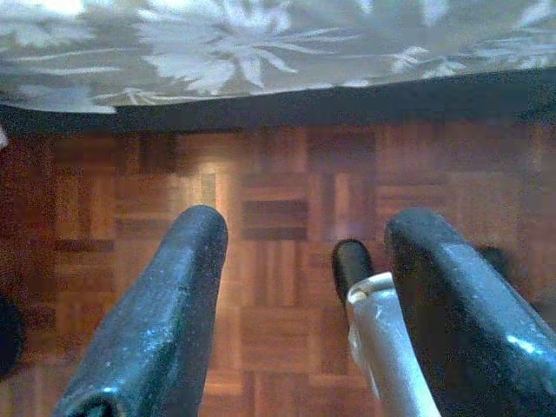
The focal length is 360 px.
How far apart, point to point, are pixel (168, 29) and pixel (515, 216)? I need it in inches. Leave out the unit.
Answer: 26.0
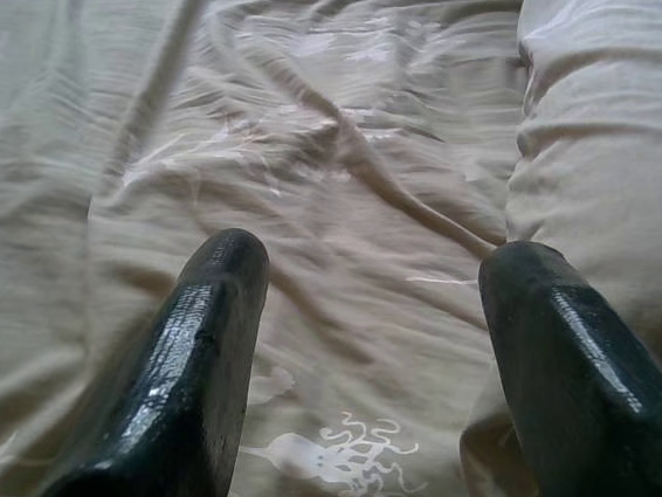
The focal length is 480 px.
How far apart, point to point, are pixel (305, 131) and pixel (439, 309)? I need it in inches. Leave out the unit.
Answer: 7.4
